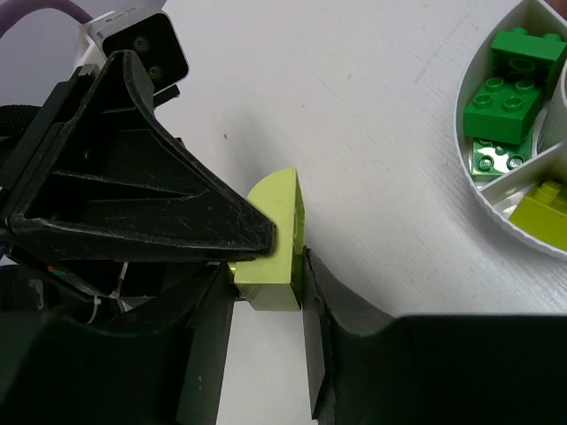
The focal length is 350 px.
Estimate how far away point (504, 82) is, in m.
0.202
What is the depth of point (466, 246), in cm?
25.8
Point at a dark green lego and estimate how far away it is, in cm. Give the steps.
Pixel: (500, 114)
Edges: (498, 141), (506, 81)
Size in the image = sqrt((506 - 498)^2 + (141 - 81)^2) = 61 px
Actual size ≈ 3.5 cm
Distance = focal length * actual size / size in the image = 350 * 3.5 / 61 = 20.1 cm
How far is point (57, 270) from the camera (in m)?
0.136
